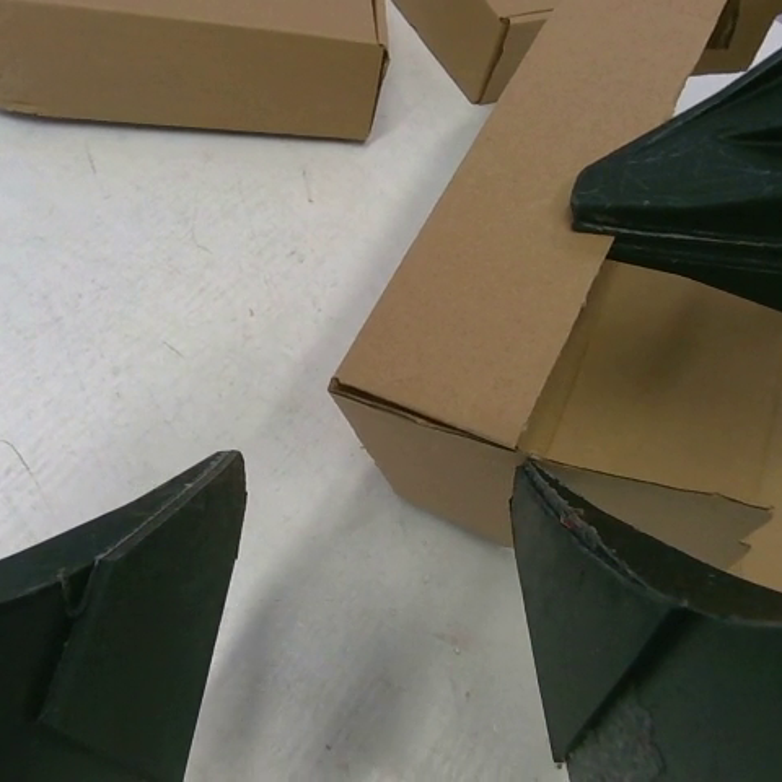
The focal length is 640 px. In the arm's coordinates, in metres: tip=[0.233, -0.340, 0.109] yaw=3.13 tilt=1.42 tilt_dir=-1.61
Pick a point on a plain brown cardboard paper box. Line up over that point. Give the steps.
Plain brown cardboard paper box: pixel (507, 375)
Where the gripper would land: (332, 575)
Error right in the picture ≈ 0.027 m
Error up in the picture ≈ 0.018 m
Picture right, in the arm's axes = (cos(yaw), sin(yaw)) = (cos(3.13), sin(3.13)) = (-1.000, 0.012)
Picture up, in the arm's axes = (-sin(yaw), cos(yaw)) = (-0.012, -1.000)
Move = error right · picture right + error up · picture up = 0.027 · (-1.000, 0.012) + 0.018 · (-0.012, -1.000) = (-0.027, -0.018) m
Goal = tip + move = (0.233, -0.340) + (-0.027, -0.018) = (0.206, -0.358) m
Distance to move = √((-0.027)² + (-0.018)²) = 0.032 m
Lined up already (within 0.02 m)? 0.032 ≥ 0.02, so no
